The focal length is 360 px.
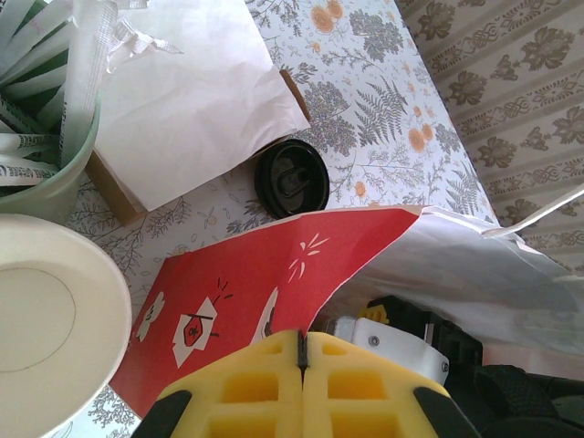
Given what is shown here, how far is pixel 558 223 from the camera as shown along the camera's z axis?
690 mm

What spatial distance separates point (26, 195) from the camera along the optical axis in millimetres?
143

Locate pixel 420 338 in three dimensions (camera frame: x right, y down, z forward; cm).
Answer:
(7.9, 7.5, 22.3)

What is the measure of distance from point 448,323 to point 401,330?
3.2 cm

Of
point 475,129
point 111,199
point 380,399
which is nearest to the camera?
point 380,399

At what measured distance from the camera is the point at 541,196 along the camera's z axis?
68.9 cm

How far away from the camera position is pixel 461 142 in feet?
2.21

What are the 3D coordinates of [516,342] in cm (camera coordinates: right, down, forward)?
(13.6, 7.6, 21.6)

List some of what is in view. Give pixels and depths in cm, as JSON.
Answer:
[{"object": "bag", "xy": [237, 292], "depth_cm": 15.5}]

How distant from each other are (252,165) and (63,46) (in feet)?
0.78

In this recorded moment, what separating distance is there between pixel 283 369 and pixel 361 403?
18mm

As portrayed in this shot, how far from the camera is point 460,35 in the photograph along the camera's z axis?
652 mm

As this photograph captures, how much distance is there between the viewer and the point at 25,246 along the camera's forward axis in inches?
6.49

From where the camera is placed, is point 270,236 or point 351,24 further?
point 351,24

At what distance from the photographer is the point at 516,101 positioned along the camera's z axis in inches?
25.29

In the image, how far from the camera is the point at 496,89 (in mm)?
654

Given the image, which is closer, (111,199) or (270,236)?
(270,236)

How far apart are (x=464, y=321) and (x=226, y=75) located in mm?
293
